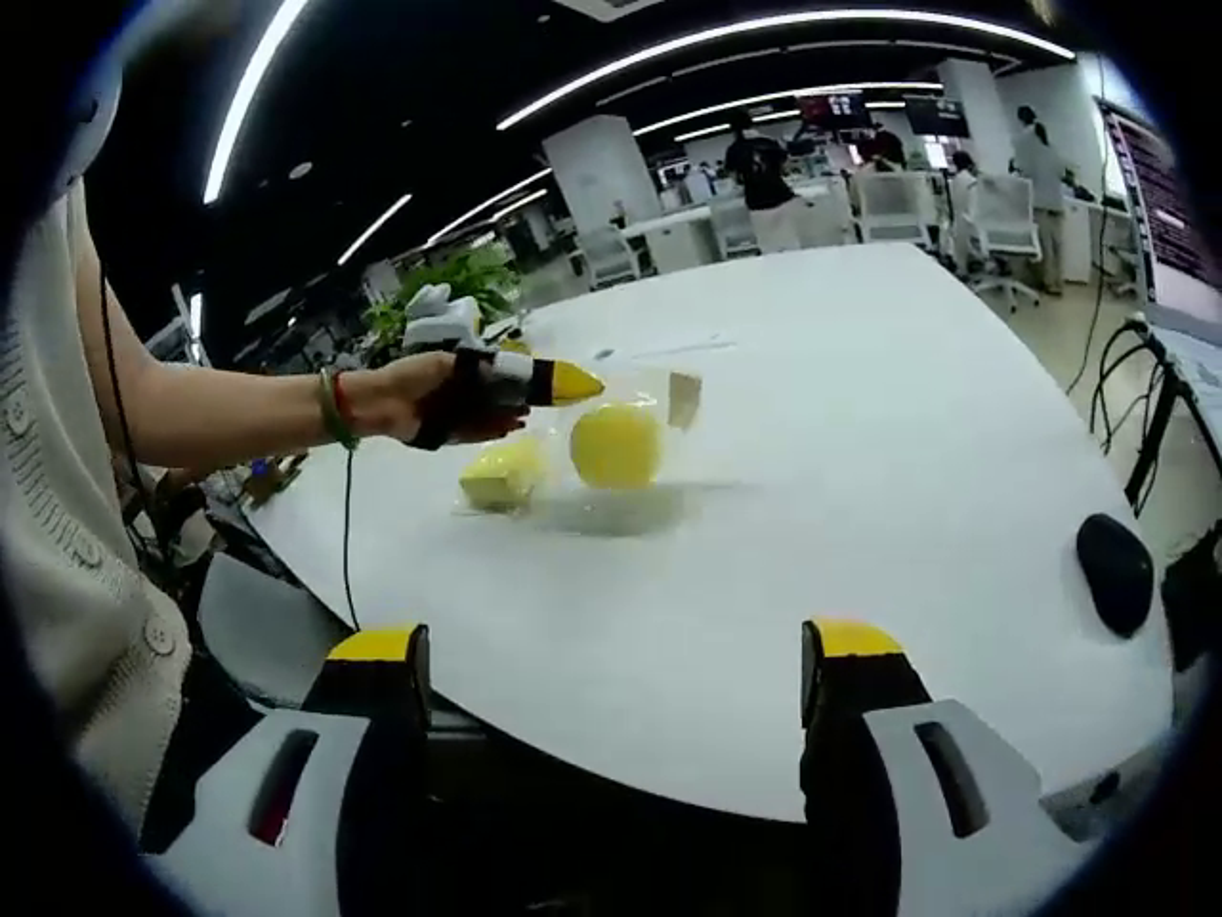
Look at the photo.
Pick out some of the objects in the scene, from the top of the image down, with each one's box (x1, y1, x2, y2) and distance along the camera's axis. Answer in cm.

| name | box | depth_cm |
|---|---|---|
| white office chair | [853, 172, 932, 248] | 178.0 |
| white office chair | [710, 195, 762, 260] | 275.5 |
| white office chair | [577, 225, 642, 290] | 338.5 |
| yellow ball | [571, 403, 663, 489] | 34.6 |
| yellow block | [460, 436, 546, 512] | 42.8 |
| yellow block | [813, 619, 903, 657] | 8.4 |
| yellow block | [328, 627, 416, 661] | 8.2 |

